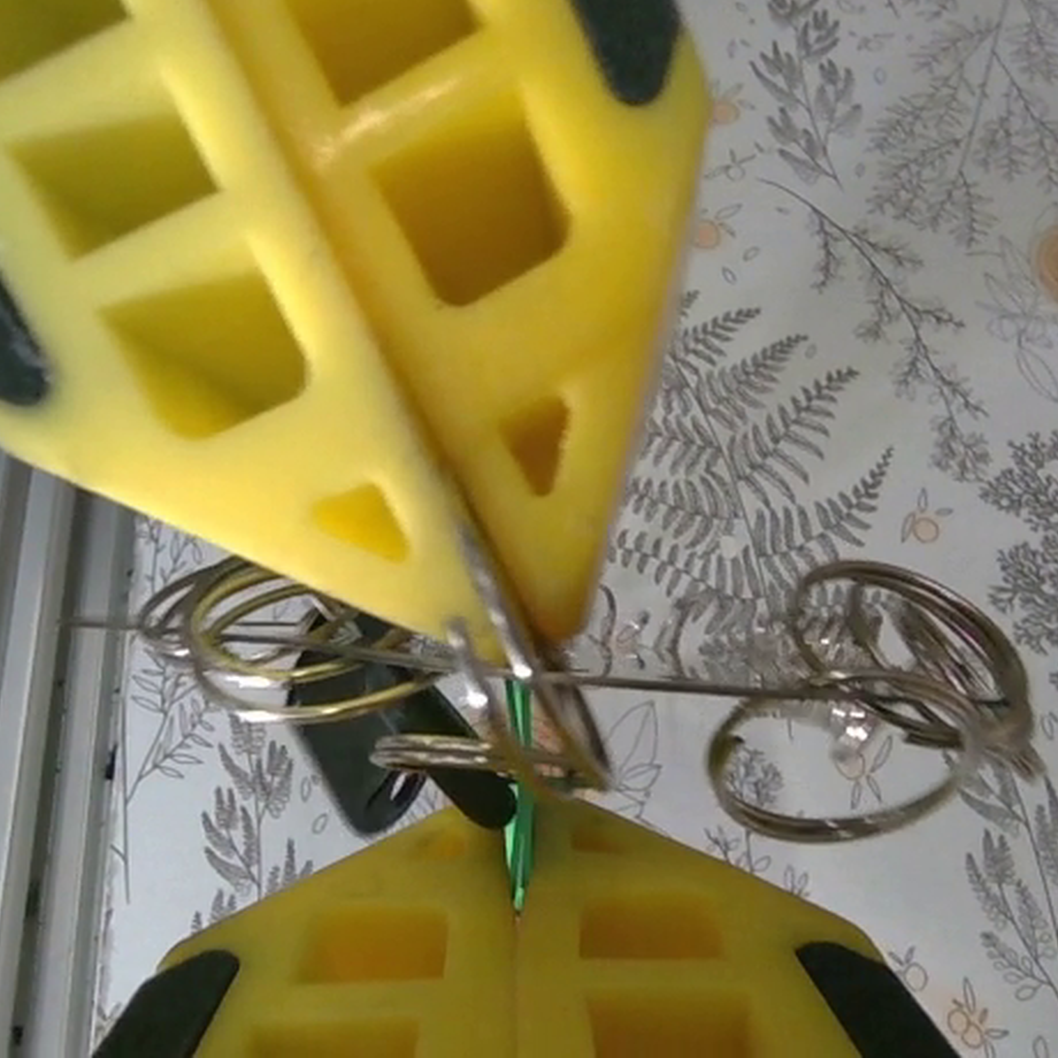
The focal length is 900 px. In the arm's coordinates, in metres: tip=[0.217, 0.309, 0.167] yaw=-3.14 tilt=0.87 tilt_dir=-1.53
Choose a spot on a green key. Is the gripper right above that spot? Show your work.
Green key: pixel (514, 833)
Spot straight below the gripper: (538, 886)
Gap right in the picture ≈ 0.001 m
Gap up in the picture ≈ 0.000 m
Picture right, in the arm's axes = (cos(yaw), sin(yaw)) = (cos(-3.14), sin(-3.14)) = (-1.000, -0.002)
Picture up, in the arm's axes = (-sin(yaw), cos(yaw)) = (0.002, -1.000)
Move = gap right × picture right + gap up × picture up = 0.001 × (-1.000, -0.002) + 0.000 × (0.002, -1.000) = (-0.001, 0.000) m
Target = tip + move = (0.217, 0.309) + (-0.001, 0.000) = (0.216, 0.309) m
Length of the move = √((-0.001)² + 0.000²) = 0.001 m
Lined up (within 0.02 m)? 0.001 < 0.02, so yes
